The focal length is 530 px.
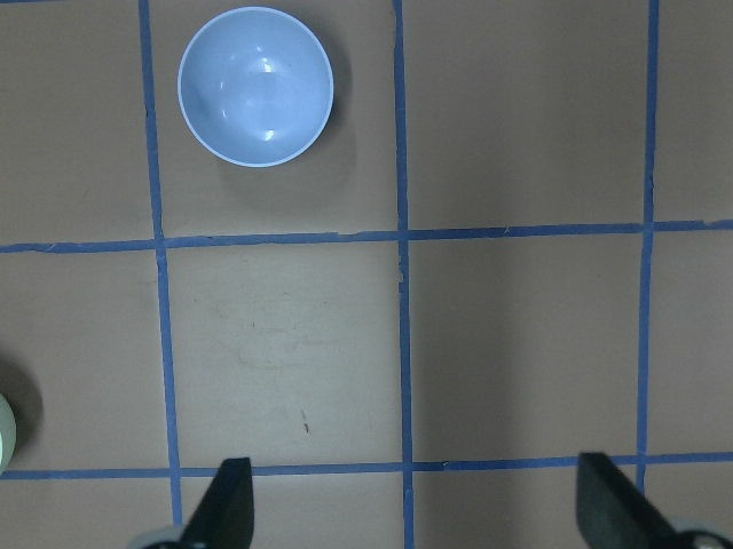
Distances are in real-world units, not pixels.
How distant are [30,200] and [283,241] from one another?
255 mm

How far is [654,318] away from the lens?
533 mm

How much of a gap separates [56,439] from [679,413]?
0.644 meters

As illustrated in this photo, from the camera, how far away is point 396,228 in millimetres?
526

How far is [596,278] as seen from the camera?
0.529 m

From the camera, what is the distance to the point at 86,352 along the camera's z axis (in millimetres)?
541

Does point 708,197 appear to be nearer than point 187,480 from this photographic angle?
Yes

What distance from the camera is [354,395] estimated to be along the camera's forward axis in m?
0.544

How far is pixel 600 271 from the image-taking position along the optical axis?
529mm

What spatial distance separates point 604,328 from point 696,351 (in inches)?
3.86

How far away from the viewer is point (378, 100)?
514 millimetres

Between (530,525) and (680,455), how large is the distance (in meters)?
0.171

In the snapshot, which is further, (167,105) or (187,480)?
(187,480)

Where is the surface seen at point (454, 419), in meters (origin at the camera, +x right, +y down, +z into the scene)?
(0.087, 0.147, 0.545)

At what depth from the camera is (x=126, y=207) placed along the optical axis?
526mm

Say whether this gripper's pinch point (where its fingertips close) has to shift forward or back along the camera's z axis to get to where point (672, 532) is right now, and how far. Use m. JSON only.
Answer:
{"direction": "back", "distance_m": 0.049}

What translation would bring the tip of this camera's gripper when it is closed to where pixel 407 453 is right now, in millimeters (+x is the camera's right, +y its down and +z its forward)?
(26, 126, 389)

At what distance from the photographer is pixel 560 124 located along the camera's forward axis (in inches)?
20.26

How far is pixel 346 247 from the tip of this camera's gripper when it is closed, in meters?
0.380

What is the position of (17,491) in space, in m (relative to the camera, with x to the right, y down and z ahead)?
(-0.371, 0.226, 0.556)

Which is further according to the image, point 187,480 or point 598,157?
point 187,480

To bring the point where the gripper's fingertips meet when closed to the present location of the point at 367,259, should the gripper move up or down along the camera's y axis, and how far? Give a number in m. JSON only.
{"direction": "up", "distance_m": 0.075}

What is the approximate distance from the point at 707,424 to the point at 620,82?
0.357 meters

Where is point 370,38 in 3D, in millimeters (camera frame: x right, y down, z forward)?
(1, -228, 507)

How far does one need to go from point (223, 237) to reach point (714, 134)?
1.607ft
